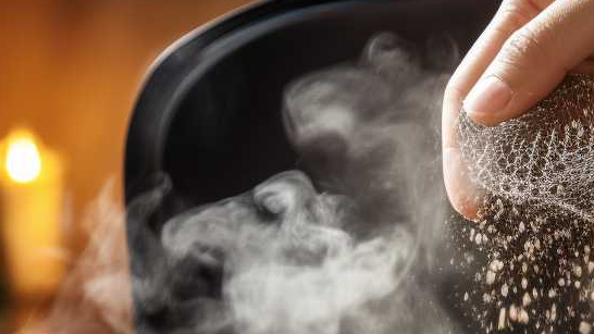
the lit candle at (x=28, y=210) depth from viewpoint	51.8 in
